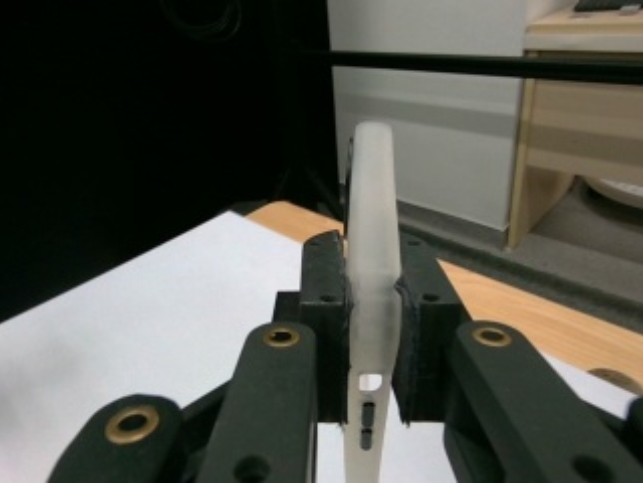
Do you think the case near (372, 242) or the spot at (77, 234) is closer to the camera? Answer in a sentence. Of the case near (372, 242) and the spot at (77, 234), the lower depth value goes to the case near (372, 242).
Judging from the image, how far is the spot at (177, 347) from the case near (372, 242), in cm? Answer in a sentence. The straight-line distance between the spot at (177, 347) and the case near (372, 242) is 41 centimetres.
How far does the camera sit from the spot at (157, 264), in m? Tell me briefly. The spot at (157, 264) is at a depth of 0.60 metres.
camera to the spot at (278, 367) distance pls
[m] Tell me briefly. The spot at (278, 367) sits 0.06 metres from the camera.
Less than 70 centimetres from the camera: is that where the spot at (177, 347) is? Yes.
